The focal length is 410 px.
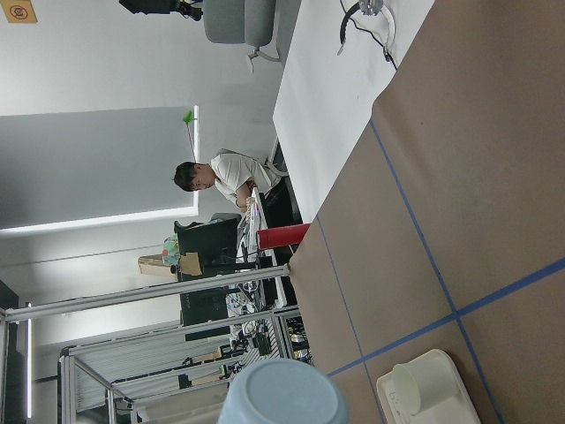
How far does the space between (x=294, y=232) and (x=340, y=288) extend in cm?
34.5

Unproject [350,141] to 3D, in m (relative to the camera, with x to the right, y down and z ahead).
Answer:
(0.186, -0.190, 1.125)

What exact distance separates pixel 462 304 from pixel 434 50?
15.06 inches

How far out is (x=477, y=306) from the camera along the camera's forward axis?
591 mm

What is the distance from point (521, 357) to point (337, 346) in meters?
0.651

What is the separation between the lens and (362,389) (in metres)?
1.009

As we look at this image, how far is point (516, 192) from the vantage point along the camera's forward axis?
1.638 feet

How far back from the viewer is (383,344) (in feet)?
2.875

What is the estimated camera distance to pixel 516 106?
1.592 ft

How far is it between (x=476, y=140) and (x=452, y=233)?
0.480 ft

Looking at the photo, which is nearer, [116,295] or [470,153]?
[470,153]

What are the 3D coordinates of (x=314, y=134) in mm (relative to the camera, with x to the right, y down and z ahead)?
(104, -254, 1365)

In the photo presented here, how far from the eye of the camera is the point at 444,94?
599 mm

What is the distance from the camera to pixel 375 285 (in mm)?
877

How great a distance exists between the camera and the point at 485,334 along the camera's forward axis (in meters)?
0.581

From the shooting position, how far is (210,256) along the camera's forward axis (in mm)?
2284

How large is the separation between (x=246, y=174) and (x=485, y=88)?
2187mm

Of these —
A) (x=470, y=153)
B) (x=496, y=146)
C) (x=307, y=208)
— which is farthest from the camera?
(x=307, y=208)

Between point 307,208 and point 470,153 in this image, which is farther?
point 307,208

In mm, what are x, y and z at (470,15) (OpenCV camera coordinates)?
(244, -256, 533)

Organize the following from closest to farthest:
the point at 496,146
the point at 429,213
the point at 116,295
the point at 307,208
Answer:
the point at 496,146 < the point at 429,213 < the point at 116,295 < the point at 307,208

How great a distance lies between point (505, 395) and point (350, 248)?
469 millimetres

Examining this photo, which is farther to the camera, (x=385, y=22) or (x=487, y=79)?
(x=385, y=22)
